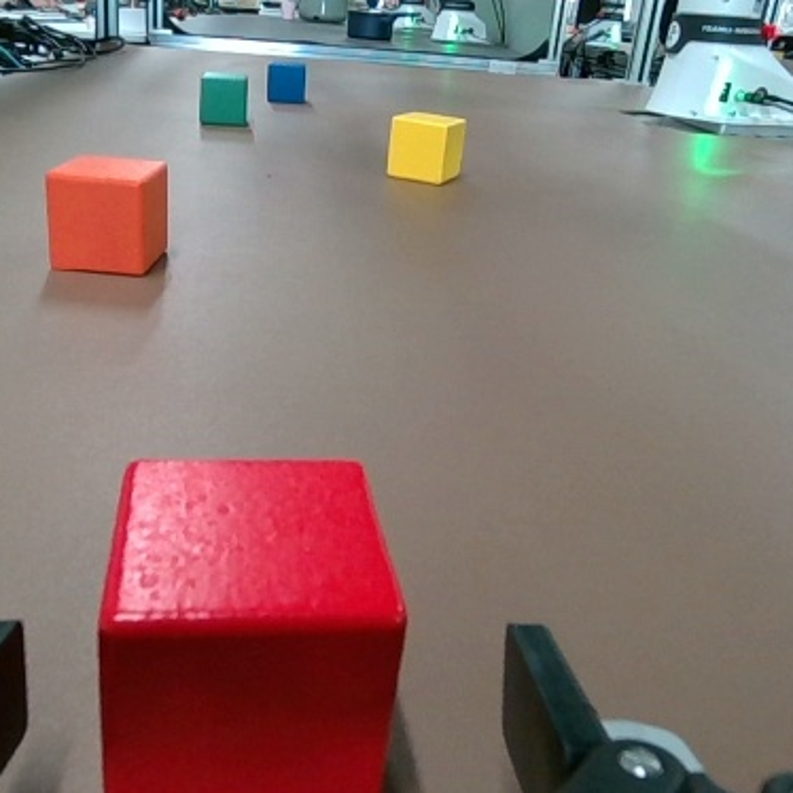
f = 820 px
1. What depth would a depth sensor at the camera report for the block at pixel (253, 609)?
about 13.0 centimetres
